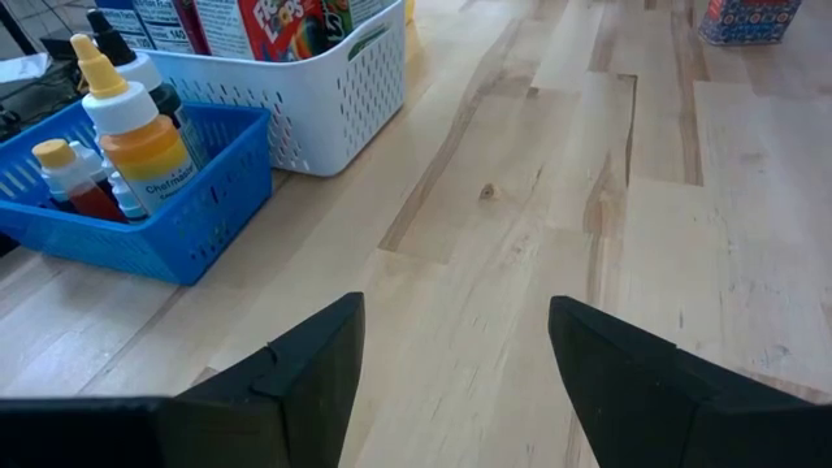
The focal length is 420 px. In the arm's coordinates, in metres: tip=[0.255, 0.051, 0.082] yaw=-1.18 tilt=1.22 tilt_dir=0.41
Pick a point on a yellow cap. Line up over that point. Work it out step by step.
Yellow cap: pixel (108, 85)
Where the gripper would land: (455, 449)
Error right in the image ≈ -0.152 m
Error up in the image ≈ 0.117 m
Image right, in the arm's axes = (cos(yaw), sin(yaw)) = (cos(-1.18), sin(-1.18)) = (0.381, -0.925)
Image up, in the arm's axes = (-sin(yaw), cos(yaw)) = (0.925, 0.381)
Move = error right × image right + error up × image up = -0.152 × (0.381, -0.925) + 0.117 × (0.925, 0.381) = (0.050, 0.185) m
Goal = tip + move = (0.255, 0.051) + (0.050, 0.185) = (0.305, 0.236) m
Distance to move = √(0.050² + 0.185²) = 0.192 m
Lined up before moving (within 0.02 m)? 0.192 ≥ 0.02, so no
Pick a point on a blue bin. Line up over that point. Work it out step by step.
Blue bin: pixel (165, 248)
Where the gripper would land: (455, 449)
Error right in the image ≈ -0.138 m
Error up in the image ≈ 0.082 m
Image right, in the arm's axes = (cos(yaw), sin(yaw)) = (cos(-1.18), sin(-1.18)) = (0.381, -0.925)
Image up, in the arm's axes = (-sin(yaw), cos(yaw)) = (0.925, 0.381)
Move = error right × image right + error up × image up = -0.138 × (0.381, -0.925) + 0.082 × (0.925, 0.381) = (0.023, 0.159) m
Goal = tip + move = (0.255, 0.051) + (0.023, 0.159) = (0.278, 0.210) m
Distance to move = √(0.023² + 0.159²) = 0.161 m
Lined up before moving (within 0.02 m)? 0.161 ≥ 0.02, so no
